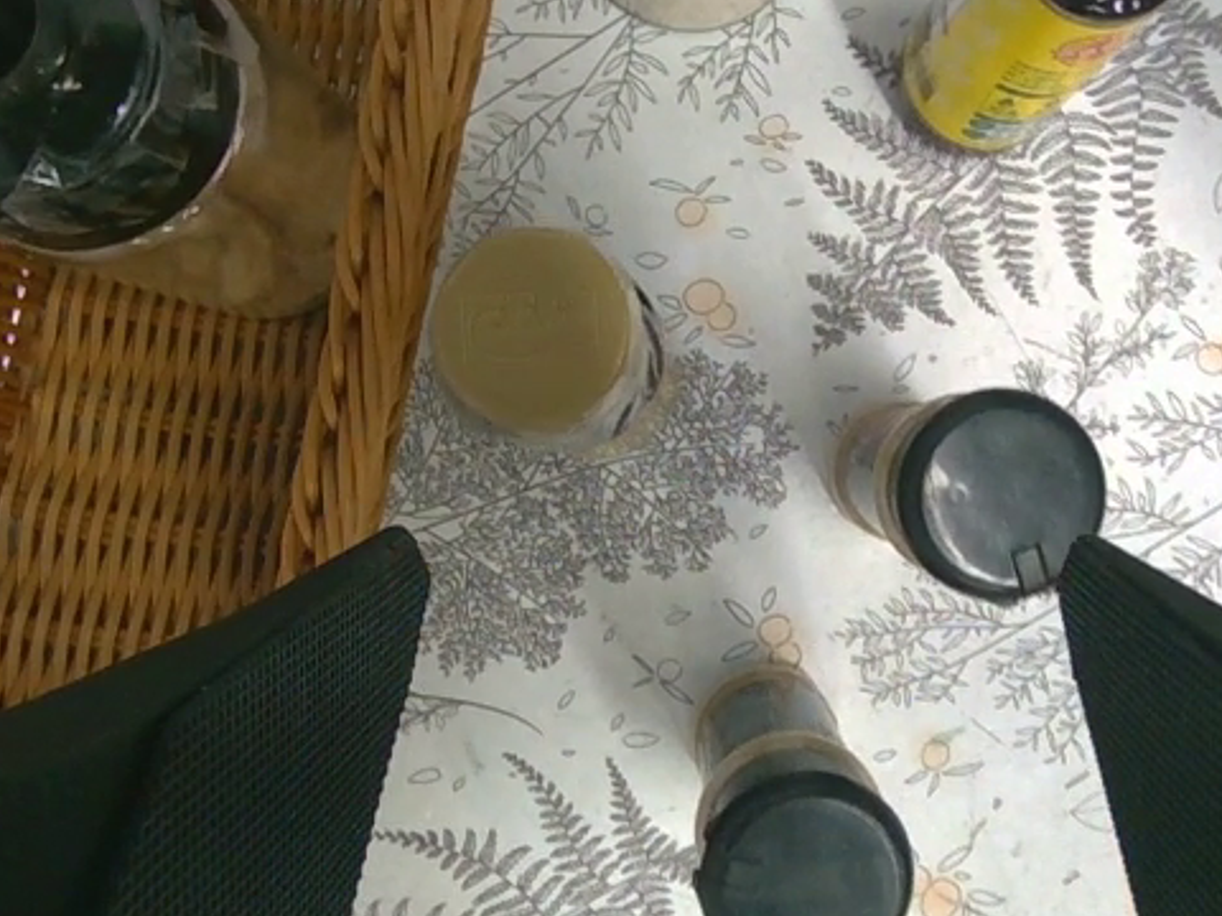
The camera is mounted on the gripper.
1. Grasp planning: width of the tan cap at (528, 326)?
about 0.028 m
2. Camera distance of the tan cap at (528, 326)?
about 0.155 m
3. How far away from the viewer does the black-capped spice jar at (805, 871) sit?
about 0.203 m
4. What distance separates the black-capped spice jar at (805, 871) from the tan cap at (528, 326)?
about 0.116 m
